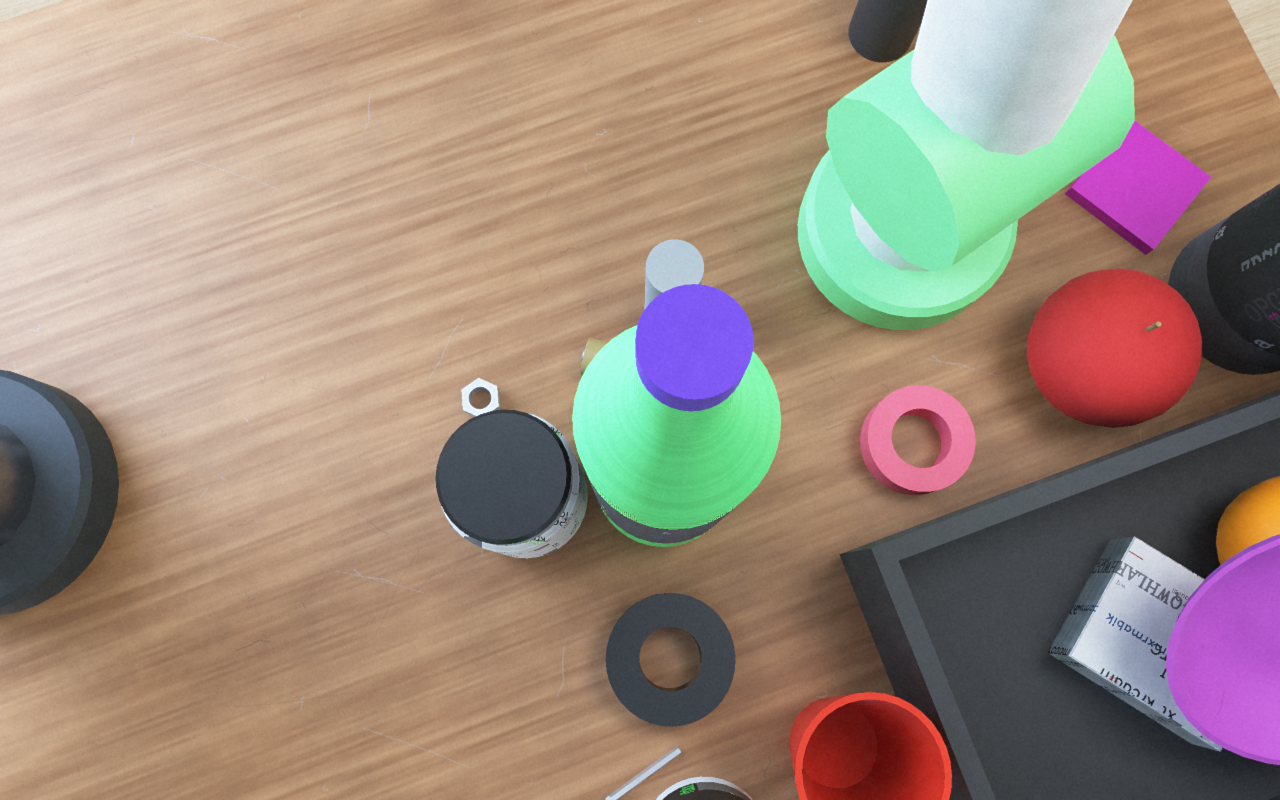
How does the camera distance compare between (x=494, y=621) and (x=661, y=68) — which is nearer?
(x=494, y=621)

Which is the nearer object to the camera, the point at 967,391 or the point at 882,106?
the point at 882,106

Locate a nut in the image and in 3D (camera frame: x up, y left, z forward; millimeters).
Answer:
(476, 388), at (6, 89, 552)

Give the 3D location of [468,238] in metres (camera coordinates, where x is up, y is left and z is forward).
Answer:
(0.092, 0.098, 0.576)

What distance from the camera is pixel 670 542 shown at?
19.59 inches

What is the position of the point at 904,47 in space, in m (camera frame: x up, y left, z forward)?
(0.205, -0.154, 0.587)

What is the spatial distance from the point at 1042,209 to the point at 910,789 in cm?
32.8

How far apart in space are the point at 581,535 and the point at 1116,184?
361 millimetres

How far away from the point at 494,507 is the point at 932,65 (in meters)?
0.254

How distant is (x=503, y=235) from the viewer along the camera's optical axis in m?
0.577

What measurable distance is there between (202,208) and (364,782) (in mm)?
331

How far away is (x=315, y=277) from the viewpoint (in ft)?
1.875

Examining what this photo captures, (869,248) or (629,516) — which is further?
(869,248)

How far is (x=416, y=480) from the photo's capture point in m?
0.550

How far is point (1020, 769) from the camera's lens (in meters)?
0.520

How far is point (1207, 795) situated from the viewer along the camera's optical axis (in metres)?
0.518

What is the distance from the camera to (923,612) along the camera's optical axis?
53.5 cm

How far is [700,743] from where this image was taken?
52.5 cm
